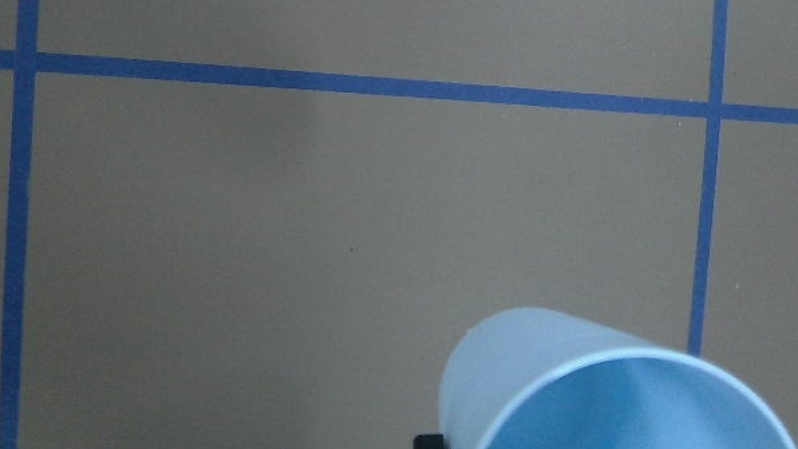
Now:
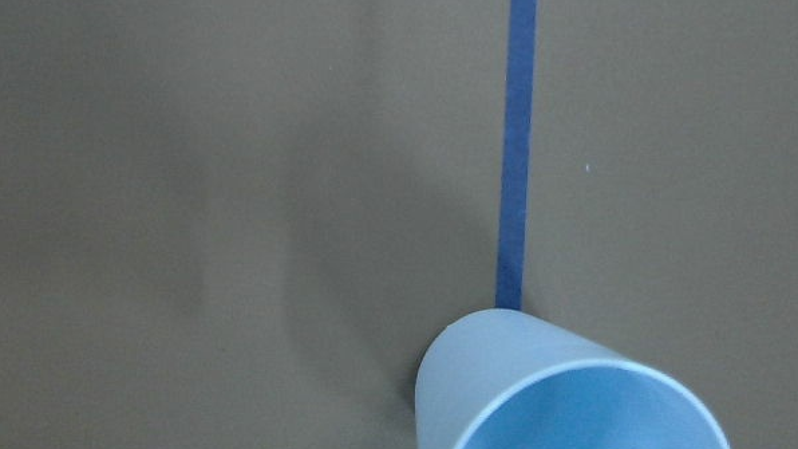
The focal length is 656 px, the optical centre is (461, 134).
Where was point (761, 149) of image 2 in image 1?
out of view
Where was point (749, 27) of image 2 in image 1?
out of view
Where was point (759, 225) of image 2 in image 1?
out of view
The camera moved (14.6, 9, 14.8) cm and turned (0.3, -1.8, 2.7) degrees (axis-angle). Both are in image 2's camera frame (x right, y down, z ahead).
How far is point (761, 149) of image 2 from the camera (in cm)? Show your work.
In image 1: out of view, so can't triangulate
Estimated depth ≈ 27.8 cm
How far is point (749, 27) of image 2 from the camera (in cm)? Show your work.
In image 1: out of view, so can't triangulate
Estimated depth ≈ 27.6 cm
